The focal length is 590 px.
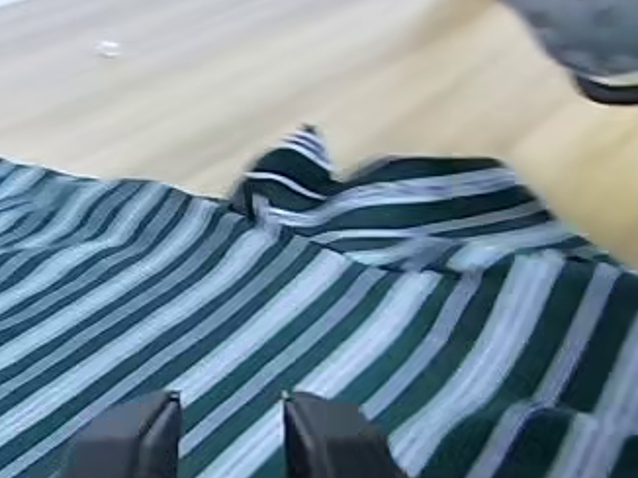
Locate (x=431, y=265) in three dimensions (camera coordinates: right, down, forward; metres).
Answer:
(0.042, 0.011, 0.238)

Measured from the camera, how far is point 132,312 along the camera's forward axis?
21.8 centimetres

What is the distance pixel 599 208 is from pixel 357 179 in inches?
4.07

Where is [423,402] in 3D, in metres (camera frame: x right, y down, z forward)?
(0.031, 0.049, 0.179)

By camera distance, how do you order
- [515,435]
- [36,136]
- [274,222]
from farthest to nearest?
[36,136] > [274,222] > [515,435]

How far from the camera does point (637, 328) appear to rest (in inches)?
7.41

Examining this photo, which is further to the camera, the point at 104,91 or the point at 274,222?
the point at 104,91

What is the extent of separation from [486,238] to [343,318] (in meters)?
0.070

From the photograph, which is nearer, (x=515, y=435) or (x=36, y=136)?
(x=515, y=435)

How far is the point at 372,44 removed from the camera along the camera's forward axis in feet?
1.763

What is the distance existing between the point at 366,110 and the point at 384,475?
1.153 ft

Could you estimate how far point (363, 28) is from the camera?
57.8cm

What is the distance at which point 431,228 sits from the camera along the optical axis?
0.258 metres

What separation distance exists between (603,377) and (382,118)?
0.243m

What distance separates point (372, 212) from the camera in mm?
266

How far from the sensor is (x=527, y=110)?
0.397 meters

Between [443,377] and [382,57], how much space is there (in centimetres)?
36.2

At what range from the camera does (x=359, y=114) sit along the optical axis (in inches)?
15.70

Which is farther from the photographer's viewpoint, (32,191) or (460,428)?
(32,191)

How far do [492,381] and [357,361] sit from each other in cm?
4.0

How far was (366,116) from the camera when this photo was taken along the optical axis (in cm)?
39.6

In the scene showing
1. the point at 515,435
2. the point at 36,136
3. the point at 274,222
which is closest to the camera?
the point at 515,435

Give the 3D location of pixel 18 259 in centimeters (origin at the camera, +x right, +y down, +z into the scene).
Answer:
(-13.4, 0.7, 25.1)
